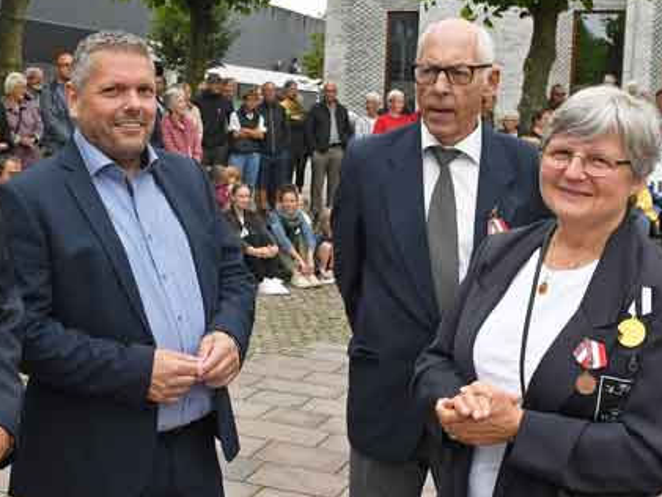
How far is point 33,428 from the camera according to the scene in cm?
299

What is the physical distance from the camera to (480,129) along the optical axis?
3443 millimetres

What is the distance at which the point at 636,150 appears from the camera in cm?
247

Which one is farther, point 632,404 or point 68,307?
point 68,307

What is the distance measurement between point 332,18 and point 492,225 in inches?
1151

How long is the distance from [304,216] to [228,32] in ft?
106

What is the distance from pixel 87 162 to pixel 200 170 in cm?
40

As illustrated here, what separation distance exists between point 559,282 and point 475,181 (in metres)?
0.88

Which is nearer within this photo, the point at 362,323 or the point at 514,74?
the point at 362,323

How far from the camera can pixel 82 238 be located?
115 inches

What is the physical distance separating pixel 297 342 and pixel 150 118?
260 inches

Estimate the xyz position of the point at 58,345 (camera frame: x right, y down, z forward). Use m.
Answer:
(-0.69, 0.25, 2.84)

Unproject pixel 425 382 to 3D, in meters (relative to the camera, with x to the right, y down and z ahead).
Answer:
(0.22, 0.32, 2.66)

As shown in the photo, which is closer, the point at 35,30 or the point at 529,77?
the point at 529,77

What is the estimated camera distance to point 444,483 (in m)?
2.65

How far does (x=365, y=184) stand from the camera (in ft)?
11.3

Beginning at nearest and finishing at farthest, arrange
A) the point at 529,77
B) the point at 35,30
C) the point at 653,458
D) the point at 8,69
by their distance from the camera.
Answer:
the point at 653,458 → the point at 8,69 → the point at 529,77 → the point at 35,30

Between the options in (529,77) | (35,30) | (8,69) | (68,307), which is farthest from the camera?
(35,30)

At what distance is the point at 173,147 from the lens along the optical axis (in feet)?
43.6

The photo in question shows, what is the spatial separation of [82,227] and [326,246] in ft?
35.4

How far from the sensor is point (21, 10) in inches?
490

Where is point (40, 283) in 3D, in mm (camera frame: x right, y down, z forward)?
(-755, 92, 2891)

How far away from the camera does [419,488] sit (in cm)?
338
